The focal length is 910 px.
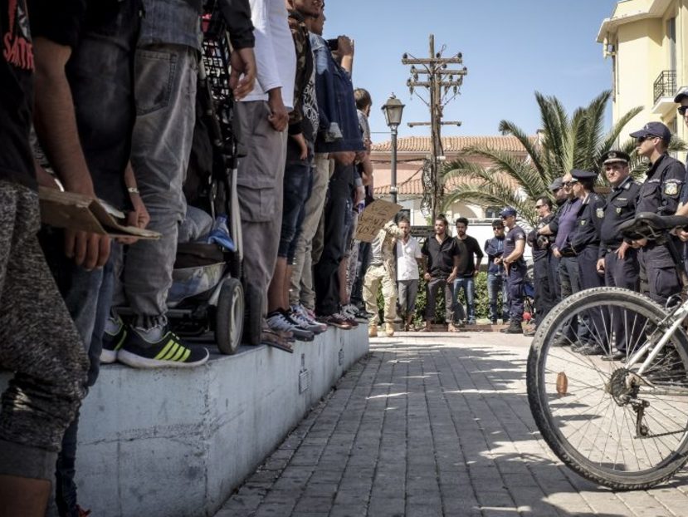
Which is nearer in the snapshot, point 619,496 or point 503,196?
point 619,496

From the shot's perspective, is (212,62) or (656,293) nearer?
(212,62)

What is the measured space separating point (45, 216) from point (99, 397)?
120 centimetres

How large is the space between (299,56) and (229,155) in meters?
1.89

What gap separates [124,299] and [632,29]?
43381 millimetres

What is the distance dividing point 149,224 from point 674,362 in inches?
102

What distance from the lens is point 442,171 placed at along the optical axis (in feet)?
115

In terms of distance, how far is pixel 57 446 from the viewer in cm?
235

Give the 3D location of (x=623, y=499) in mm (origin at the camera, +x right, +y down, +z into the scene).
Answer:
(1263, 1085, 4092)

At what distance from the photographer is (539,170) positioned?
104ft

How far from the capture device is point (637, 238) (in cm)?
477

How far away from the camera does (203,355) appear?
3.79m

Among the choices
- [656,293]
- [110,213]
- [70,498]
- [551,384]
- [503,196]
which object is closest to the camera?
[110,213]

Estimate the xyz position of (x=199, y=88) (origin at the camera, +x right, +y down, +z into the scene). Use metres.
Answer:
(-0.66, -0.78, 4.19)

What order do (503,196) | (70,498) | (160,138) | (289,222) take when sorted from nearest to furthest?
(70,498) → (160,138) → (289,222) → (503,196)

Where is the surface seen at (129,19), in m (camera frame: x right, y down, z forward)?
(-0.74, -0.83, 3.17)

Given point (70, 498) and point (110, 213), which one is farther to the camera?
point (70, 498)

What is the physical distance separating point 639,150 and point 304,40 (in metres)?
4.00

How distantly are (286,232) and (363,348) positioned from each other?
5544 millimetres

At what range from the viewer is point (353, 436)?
5734 millimetres

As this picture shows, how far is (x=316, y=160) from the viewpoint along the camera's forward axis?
7.15 meters

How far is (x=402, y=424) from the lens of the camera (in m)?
6.28

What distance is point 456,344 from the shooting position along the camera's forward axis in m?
14.4
